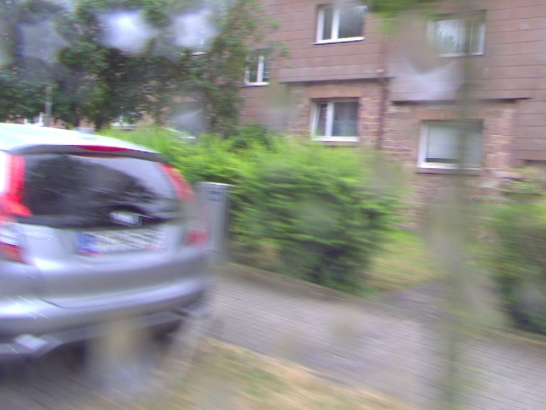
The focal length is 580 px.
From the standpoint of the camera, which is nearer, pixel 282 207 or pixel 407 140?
pixel 282 207

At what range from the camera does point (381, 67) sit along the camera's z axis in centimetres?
1497

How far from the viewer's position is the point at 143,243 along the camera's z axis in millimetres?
3962

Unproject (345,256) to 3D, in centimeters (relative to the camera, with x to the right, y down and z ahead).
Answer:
(87, 59, 681)

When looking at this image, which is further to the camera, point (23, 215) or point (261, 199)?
point (261, 199)

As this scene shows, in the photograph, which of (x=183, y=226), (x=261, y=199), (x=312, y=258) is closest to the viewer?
(x=183, y=226)

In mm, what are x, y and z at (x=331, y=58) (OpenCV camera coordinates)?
(1675, -3952, 16178)

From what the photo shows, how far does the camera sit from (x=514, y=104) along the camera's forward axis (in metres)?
12.8

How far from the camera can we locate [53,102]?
1321cm

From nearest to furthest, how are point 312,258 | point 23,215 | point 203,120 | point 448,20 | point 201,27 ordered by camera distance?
point 448,20 → point 23,215 → point 312,258 → point 201,27 → point 203,120

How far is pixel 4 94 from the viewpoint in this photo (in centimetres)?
1285

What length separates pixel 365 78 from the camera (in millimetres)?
15402

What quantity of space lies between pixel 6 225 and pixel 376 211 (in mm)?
4075

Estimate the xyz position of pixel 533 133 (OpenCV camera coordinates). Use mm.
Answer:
(5936, -1580, 12430)

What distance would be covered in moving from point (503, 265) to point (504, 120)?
8.68 metres

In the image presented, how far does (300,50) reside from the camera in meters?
17.0

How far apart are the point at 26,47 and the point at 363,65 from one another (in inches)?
310

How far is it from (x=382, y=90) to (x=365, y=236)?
9.51 meters

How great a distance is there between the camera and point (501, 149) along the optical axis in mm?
12920

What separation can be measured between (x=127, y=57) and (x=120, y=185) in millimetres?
11558

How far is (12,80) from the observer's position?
42.0 feet

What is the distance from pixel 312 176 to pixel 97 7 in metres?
8.15
